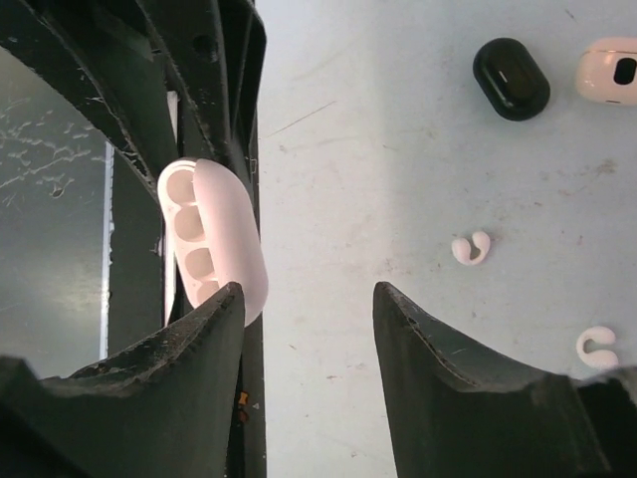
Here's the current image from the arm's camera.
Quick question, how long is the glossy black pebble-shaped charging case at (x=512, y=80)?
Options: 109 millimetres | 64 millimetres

64 millimetres

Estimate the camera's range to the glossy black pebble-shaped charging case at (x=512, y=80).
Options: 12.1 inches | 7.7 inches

12.1 inches

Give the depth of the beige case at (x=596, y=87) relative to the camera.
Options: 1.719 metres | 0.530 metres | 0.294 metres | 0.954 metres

0.294 metres

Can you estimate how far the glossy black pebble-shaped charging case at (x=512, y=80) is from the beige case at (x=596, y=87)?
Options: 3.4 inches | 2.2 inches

2.2 inches

